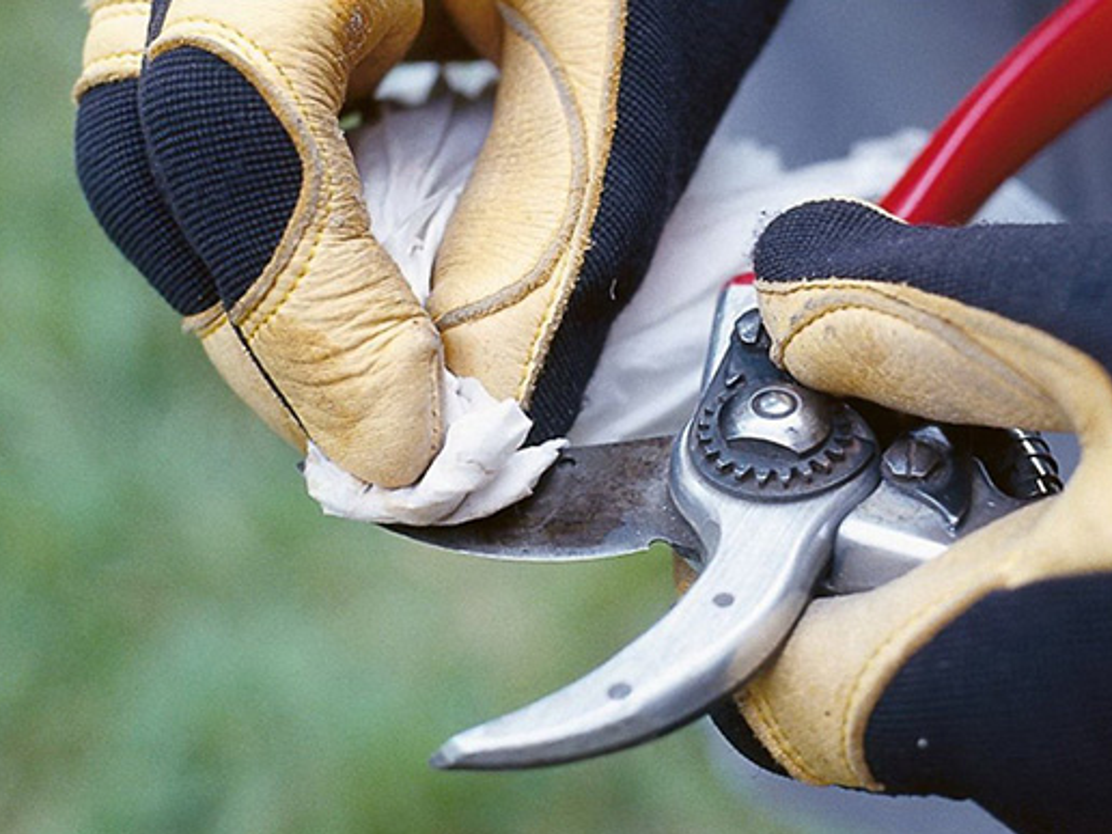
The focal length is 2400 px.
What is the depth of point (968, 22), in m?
0.437
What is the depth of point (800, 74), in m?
0.434
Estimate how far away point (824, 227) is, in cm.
28.4
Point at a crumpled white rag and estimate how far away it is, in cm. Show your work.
Position in the image: (641, 332)
Opposite edges: (311, 449), (1016, 184)
Size in pixels = sqrt((1016 - 311)^2 + (449 - 184)^2) = 753 px
Actual size: about 10.6 cm
Distance from the camera = focal length * actual size / size in pixels = 2400 * 10.6 / 753 = 33.8 cm
